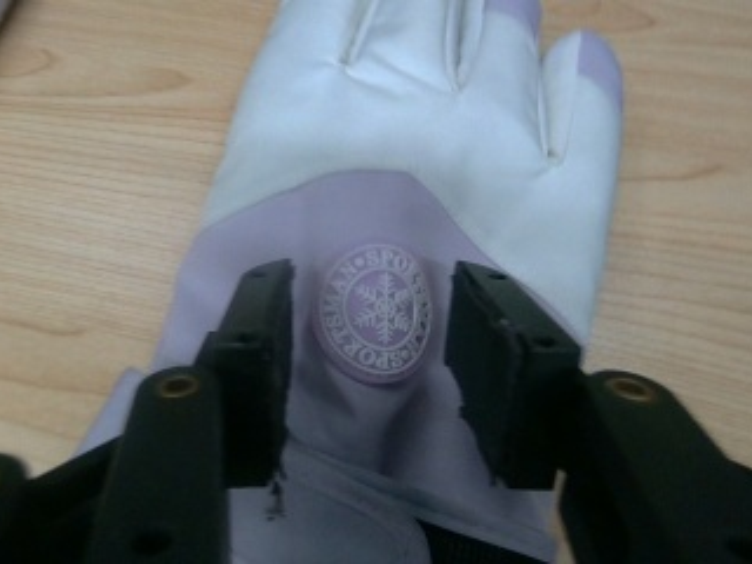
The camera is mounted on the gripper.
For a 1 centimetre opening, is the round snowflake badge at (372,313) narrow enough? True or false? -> false
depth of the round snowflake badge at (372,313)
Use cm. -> about 9.8 centimetres
